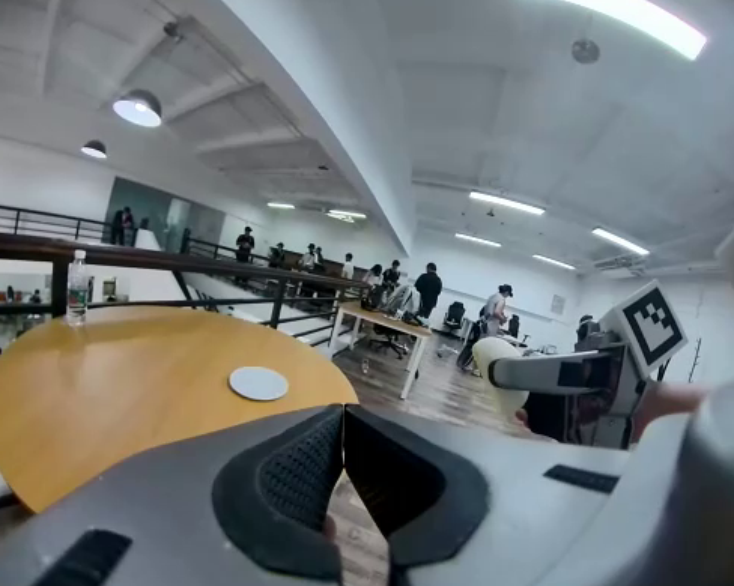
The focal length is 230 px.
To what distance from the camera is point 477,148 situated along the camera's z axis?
3247 millimetres

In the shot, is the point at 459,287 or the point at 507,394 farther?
the point at 459,287

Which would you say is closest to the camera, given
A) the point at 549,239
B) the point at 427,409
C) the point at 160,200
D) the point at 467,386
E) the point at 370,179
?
the point at 427,409

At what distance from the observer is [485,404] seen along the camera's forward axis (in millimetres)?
2652

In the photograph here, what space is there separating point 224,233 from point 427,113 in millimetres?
6519

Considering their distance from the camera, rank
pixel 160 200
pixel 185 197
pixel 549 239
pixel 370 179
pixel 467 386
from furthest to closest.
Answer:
pixel 549 239, pixel 185 197, pixel 160 200, pixel 467 386, pixel 370 179

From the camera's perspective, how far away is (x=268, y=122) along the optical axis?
3.484 m

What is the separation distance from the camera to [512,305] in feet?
20.717

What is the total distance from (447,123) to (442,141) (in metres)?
0.438

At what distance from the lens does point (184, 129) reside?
366.3cm

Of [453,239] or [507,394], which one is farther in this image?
[453,239]

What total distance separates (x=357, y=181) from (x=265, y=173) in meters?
4.652

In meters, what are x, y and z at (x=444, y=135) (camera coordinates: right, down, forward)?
(1.301, -2.532, 3.209)

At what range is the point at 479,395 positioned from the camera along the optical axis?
2.911 metres

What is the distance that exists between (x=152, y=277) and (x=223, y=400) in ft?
15.954

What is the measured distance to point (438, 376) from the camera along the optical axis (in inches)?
128.76

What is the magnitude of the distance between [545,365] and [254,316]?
5043mm

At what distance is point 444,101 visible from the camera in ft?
8.186

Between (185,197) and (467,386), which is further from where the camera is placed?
(185,197)

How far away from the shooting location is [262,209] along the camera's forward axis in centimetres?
692.2

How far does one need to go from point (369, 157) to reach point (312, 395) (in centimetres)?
255.9

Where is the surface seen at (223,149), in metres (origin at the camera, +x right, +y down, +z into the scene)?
(-3.597, -3.738, 4.566)

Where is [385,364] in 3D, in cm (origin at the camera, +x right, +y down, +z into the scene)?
(27.6, 101.4, 315.3)
